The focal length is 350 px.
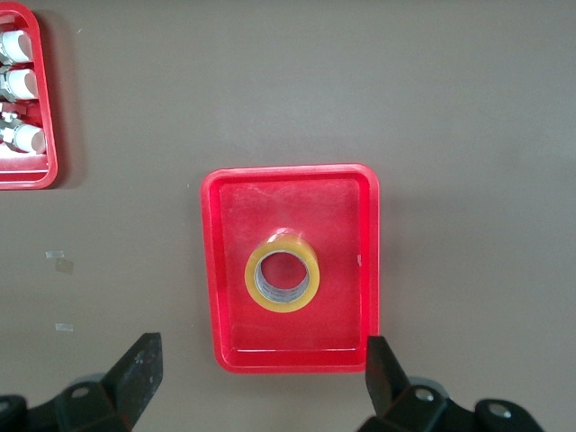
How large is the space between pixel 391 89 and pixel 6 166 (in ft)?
2.028

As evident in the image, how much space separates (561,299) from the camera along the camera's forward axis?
552mm

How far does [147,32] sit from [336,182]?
0.364 meters

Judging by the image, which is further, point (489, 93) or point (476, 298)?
point (476, 298)

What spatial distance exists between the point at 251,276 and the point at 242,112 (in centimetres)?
24.8

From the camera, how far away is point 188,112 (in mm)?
535

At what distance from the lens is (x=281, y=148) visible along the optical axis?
0.537 metres

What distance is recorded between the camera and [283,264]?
0.567 meters

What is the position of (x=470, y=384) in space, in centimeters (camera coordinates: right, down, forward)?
(30.5, 28.3, 58.4)

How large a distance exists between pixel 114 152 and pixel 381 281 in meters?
0.474

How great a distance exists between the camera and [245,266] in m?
0.570

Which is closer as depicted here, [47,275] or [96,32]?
[96,32]

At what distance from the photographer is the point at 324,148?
20.98 inches

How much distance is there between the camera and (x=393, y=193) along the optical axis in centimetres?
53.8

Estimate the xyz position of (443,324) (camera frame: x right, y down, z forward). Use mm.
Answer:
(251, 176, 569)

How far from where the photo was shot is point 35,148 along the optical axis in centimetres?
52.2

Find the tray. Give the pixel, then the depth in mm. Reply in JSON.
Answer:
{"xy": [217, 270], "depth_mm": 552}

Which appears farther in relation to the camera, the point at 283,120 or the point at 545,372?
the point at 545,372
